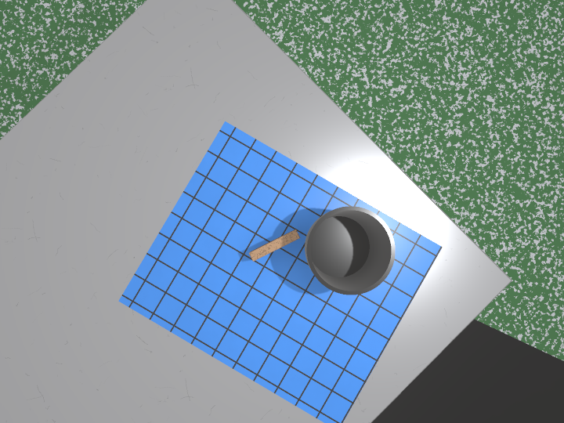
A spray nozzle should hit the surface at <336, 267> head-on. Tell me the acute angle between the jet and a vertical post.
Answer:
~0 degrees
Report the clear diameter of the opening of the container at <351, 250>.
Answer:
~9.4 cm
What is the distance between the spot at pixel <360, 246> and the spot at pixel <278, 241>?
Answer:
~12.1 cm
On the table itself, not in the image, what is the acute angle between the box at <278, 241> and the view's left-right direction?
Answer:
~27 degrees
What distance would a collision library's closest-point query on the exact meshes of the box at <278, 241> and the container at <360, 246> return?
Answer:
~0.7 cm
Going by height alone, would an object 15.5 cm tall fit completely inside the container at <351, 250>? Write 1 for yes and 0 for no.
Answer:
0
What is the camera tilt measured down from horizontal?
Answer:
~88 degrees
